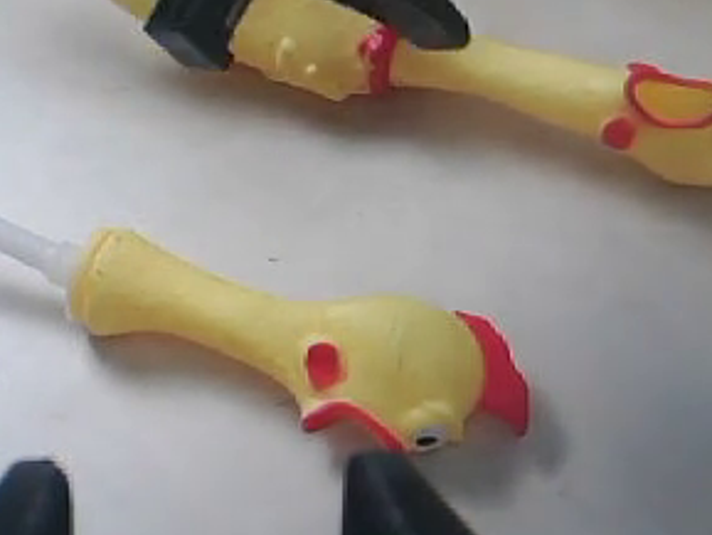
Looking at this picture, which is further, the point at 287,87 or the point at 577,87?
the point at 287,87

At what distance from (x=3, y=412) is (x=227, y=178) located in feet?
0.436

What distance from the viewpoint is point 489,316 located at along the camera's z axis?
1.484ft

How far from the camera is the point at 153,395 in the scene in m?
0.439

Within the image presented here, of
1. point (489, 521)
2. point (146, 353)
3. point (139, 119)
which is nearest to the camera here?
point (489, 521)

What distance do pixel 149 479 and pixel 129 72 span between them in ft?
0.665

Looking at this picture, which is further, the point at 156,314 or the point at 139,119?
the point at 139,119

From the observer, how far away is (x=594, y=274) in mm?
461

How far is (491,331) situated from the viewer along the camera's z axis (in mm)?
425

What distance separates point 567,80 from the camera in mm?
463

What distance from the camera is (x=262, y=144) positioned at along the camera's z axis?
1.666 ft

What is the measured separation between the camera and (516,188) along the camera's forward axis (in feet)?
1.596

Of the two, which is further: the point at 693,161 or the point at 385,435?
the point at 693,161

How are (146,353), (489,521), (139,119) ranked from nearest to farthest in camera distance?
(489,521) < (146,353) < (139,119)

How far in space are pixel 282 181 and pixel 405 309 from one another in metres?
0.104

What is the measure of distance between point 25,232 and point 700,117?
0.825 feet

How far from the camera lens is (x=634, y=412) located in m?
0.427

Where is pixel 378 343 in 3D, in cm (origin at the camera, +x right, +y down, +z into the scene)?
(0.7, 2.5, 41.0)

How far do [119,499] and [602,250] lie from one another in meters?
0.199

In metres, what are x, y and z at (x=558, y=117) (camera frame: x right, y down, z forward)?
(0.076, -0.057, 0.470)

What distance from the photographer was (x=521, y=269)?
1.522 ft

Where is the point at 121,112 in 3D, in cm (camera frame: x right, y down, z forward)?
(-10.3, -6.8, 52.4)

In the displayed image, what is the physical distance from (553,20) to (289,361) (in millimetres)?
215
